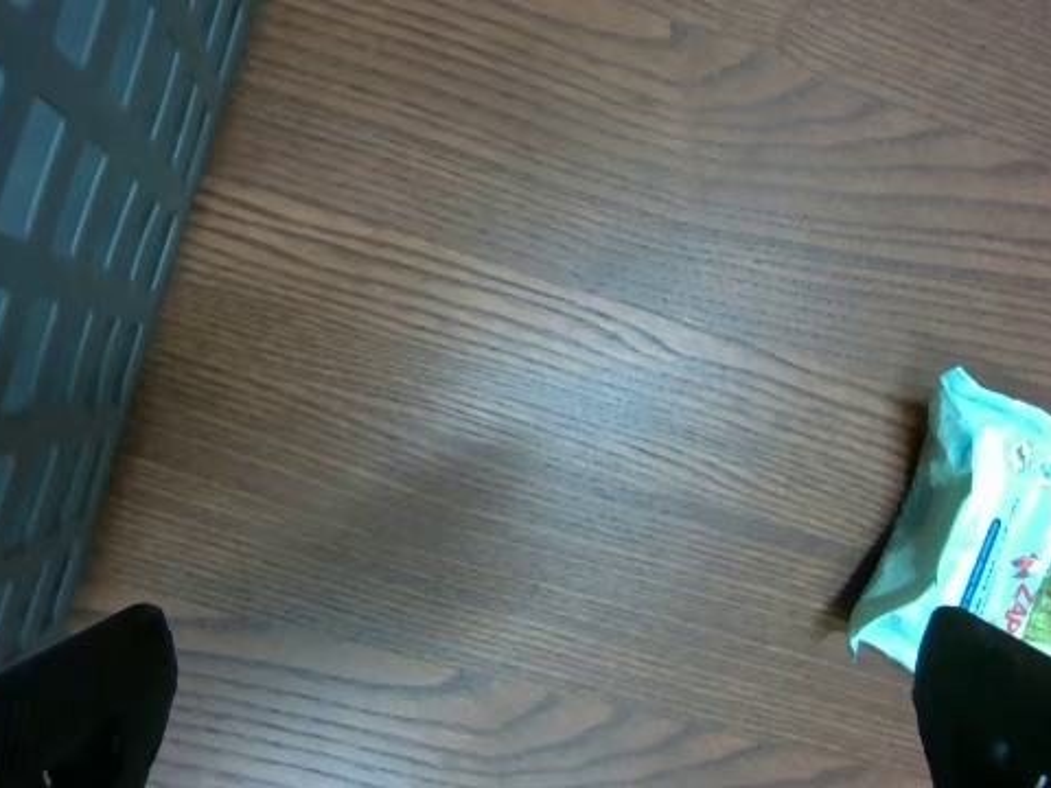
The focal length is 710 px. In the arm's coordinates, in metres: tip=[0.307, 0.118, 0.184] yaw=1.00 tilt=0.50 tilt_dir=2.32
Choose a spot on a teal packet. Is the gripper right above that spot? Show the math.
Teal packet: pixel (1008, 458)
Where the gripper would land: (467, 491)
Error right in the picture ≈ 0.213 m
Error up in the picture ≈ 0.014 m
Picture right, in the arm's axes = (cos(yaw), sin(yaw)) = (cos(1.00), sin(1.00)) = (0.540, 0.841)
Picture up, in the arm's axes = (-sin(yaw), cos(yaw)) = (-0.841, 0.540)
Move = error right × picture right + error up × picture up = 0.213 × (0.540, 0.841) + 0.014 × (-0.841, 0.540) = (0.103, 0.187) m
Target = tip + move = (0.307, 0.118) + (0.103, 0.187) = (0.410, 0.305) m
Distance to move = √(0.103² + 0.187²) = 0.213 m
Lined up (within 0.02 m)? 0.213 ≥ 0.02, so no
